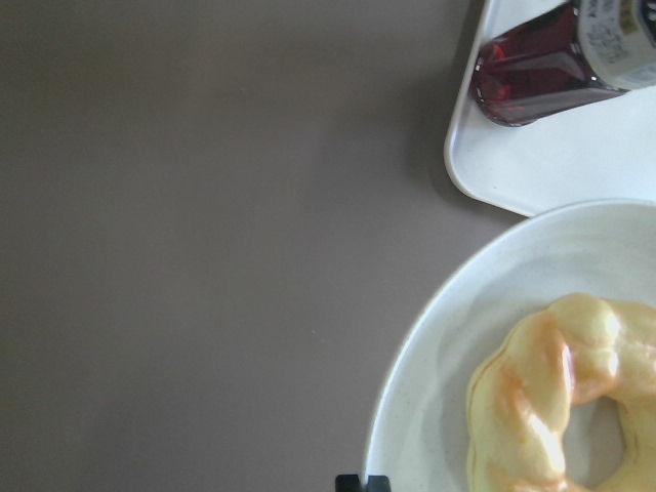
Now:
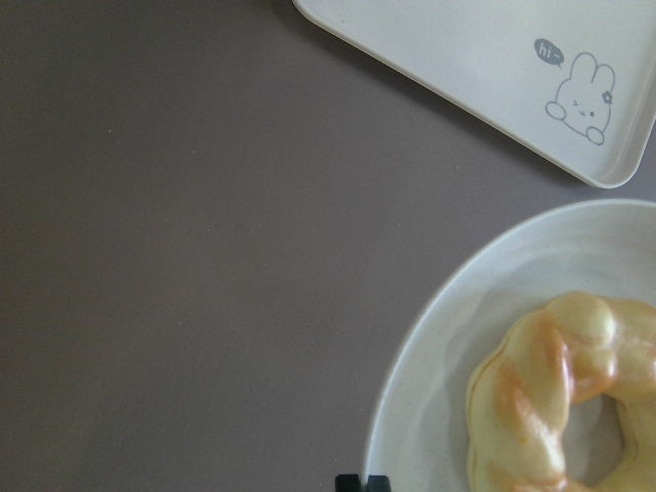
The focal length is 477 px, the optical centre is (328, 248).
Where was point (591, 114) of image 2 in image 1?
out of view
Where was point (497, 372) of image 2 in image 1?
moved
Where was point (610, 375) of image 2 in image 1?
moved
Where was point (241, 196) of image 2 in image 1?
hidden
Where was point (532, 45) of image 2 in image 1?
out of view
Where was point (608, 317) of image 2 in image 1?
moved
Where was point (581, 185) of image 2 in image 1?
out of view
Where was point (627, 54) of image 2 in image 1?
out of view
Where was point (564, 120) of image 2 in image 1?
out of view
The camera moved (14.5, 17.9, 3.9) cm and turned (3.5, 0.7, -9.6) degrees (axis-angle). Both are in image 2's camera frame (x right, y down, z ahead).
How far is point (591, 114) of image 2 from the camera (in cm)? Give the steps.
Match in image 1: out of view, so can't triangulate
Depth by eye ≈ 37.6 cm
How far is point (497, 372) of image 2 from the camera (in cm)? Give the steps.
Match in image 1: it moved, so can't triangulate
Depth by eye ≈ 16.8 cm
